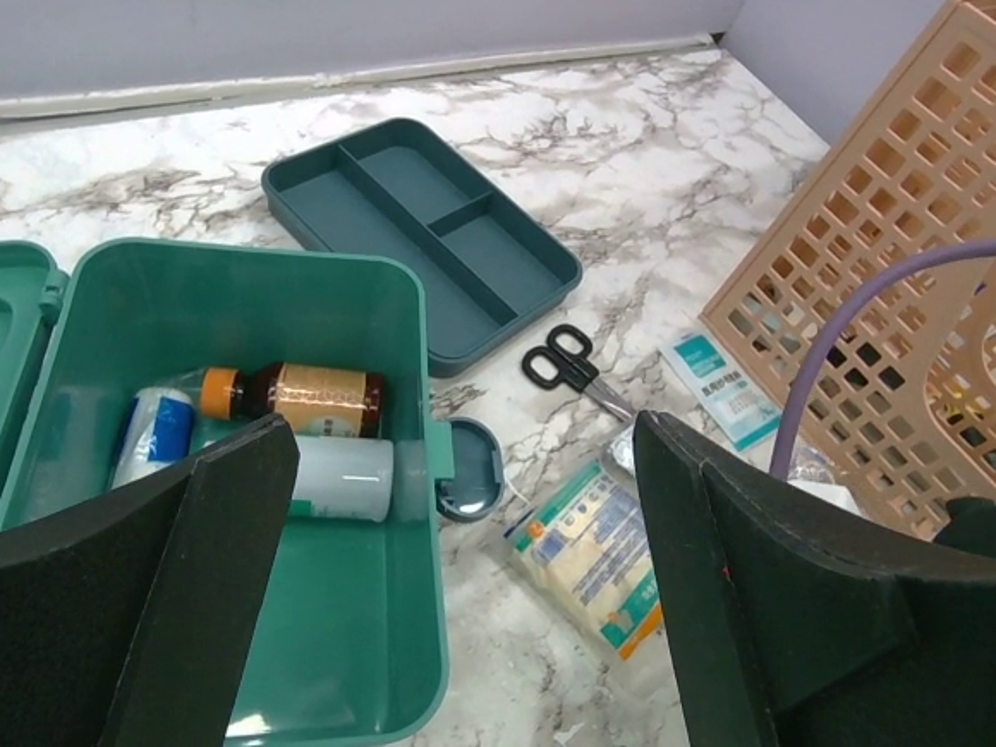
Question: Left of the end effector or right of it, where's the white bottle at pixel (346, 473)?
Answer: Left.

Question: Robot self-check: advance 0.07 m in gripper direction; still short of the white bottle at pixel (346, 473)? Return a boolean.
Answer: True

